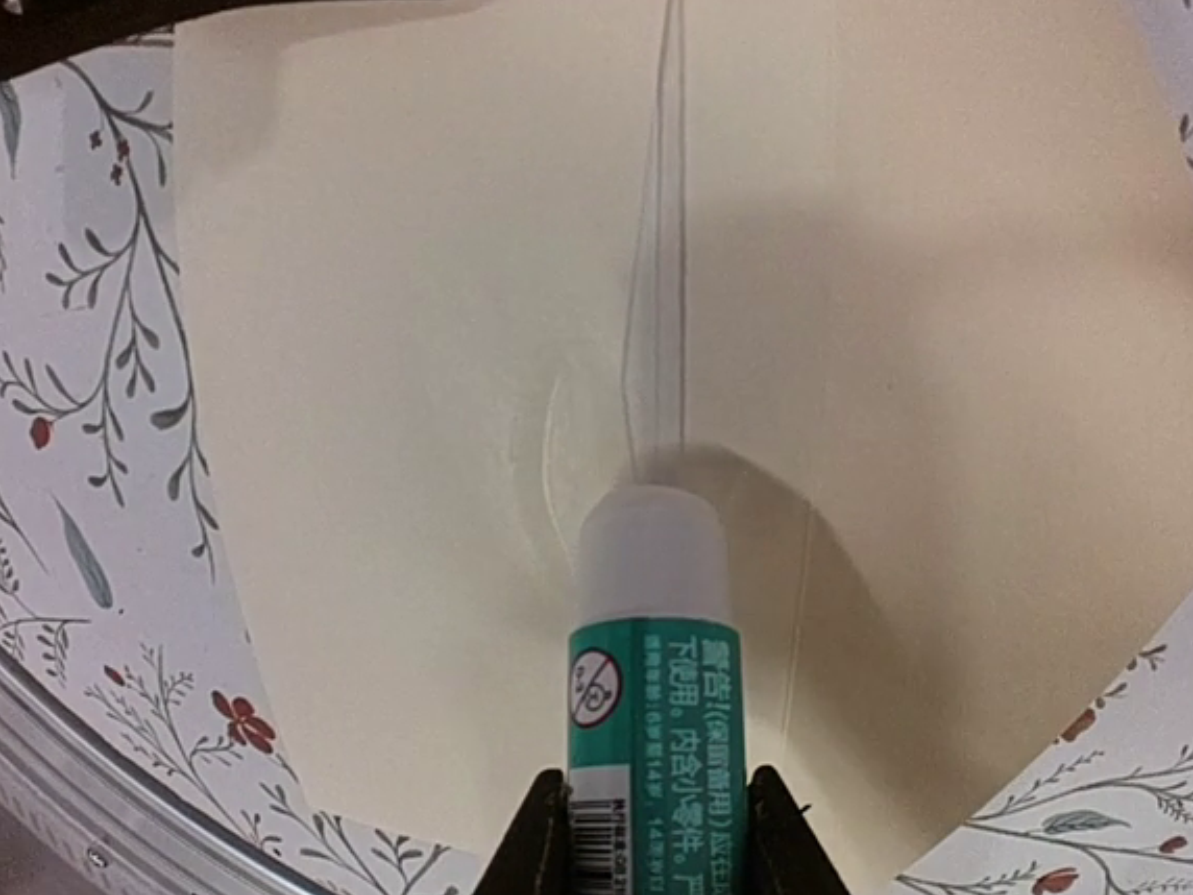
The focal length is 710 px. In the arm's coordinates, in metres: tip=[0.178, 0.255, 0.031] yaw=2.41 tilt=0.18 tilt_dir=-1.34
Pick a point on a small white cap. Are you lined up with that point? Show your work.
Small white cap: at (653, 562)
Spot straight below the gripper: (679, 684)
Error right in the image ≈ -0.002 m
Error up in the image ≈ 0.035 m
Image right, in the arm's axes = (cos(yaw), sin(yaw)) = (cos(2.41), sin(2.41)) = (-0.744, 0.668)
Image up, in the arm's axes = (-sin(yaw), cos(yaw)) = (-0.668, -0.744)
Move = error right × image right + error up × image up = -0.002 × (-0.744, 0.668) + 0.035 × (-0.668, -0.744) = (-0.022, -0.027) m
Target = tip + move = (0.178, 0.255) + (-0.022, -0.027) = (0.156, 0.228) m
Length of the move = √((-0.022)² + (-0.027)²) = 0.035 m
Lined up (within 0.02 m)? 0.035 ≥ 0.02, so no
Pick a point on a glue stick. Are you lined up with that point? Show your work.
Glue stick: at (658, 808)
Spot straight below the gripper: (679, 684)
Error right in the image ≈ 0.002 m
Error up in the image ≈ 0.015 m (as if seen from straight overhead; perspective puts the point's pixel below the landing spot)
Image right, in the arm's axes = (cos(yaw), sin(yaw)) = (cos(2.41), sin(2.41)) = (-0.744, 0.668)
Image up, in the arm's axes = (-sin(yaw), cos(yaw)) = (-0.668, -0.744)
Move = error right × image right + error up × image up = 0.002 × (-0.744, 0.668) + 0.015 × (-0.668, -0.744) = (-0.012, -0.010) m
Target = tip + move = (0.178, 0.255) + (-0.012, -0.010) = (0.166, 0.245) m
Length of the move = √((-0.012)² + (-0.010)²) = 0.016 m
Lined up (within 0.02 m)? 0.016 < 0.02, so yes
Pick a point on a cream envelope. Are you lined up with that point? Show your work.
Cream envelope: at (960, 391)
Spot straight below the gripper: (679, 684)
Error right in the image ≈ 0.040 m
Error up in the image ≈ 0.054 m
Image right, in the arm's axes = (cos(yaw), sin(yaw)) = (cos(2.41), sin(2.41)) = (-0.744, 0.668)
Image up, in the arm's axes = (-sin(yaw), cos(yaw)) = (-0.668, -0.744)
Move = error right × image right + error up × image up = 0.040 × (-0.744, 0.668) + 0.054 × (-0.668, -0.744) = (-0.066, -0.013) m
Target = tip + move = (0.178, 0.255) + (-0.066, -0.013) = (0.112, 0.242) m
Length of the move = √((-0.066)² + (-0.013)²) = 0.067 m
Lined up (within 0.02 m)? 0.067 ≥ 0.02, so no
